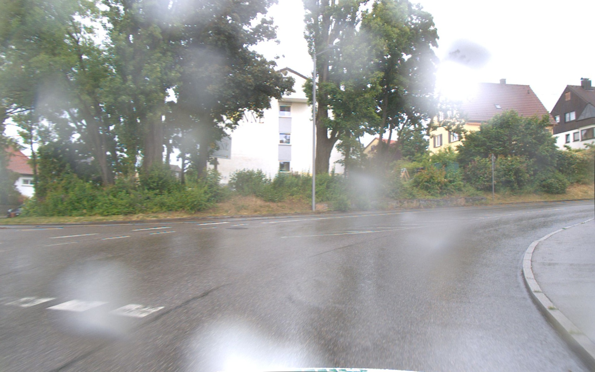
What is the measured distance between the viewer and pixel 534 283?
7.51 metres

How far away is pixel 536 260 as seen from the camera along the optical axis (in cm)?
979

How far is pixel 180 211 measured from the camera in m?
22.2

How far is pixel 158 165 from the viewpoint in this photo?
76.8 ft

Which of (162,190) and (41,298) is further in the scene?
(162,190)

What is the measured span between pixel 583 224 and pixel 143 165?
18508mm

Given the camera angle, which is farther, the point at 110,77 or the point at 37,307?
the point at 110,77

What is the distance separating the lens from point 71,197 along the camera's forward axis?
80.2 ft

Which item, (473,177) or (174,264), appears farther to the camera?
(473,177)

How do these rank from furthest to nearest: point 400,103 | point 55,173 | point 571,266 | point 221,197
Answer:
point 400,103
point 55,173
point 221,197
point 571,266

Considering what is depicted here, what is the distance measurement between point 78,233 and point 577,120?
61692 mm

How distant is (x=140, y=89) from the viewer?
21989mm

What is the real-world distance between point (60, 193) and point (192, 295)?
73.2 ft

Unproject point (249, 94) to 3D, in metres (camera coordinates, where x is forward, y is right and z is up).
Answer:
(24.82, -2.63, 4.19)

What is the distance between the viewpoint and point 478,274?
8.62 meters

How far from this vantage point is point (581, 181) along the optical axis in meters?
37.4

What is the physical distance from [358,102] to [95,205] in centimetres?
1497

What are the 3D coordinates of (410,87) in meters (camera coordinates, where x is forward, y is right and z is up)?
(37.46, 8.08, 6.78)

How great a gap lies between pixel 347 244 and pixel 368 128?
70.3 feet

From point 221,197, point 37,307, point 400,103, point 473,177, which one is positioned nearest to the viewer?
point 37,307

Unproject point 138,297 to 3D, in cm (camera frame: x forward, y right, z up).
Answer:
(653, -213, -142)

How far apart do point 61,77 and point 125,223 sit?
611cm

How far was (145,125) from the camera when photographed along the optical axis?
73.4 feet
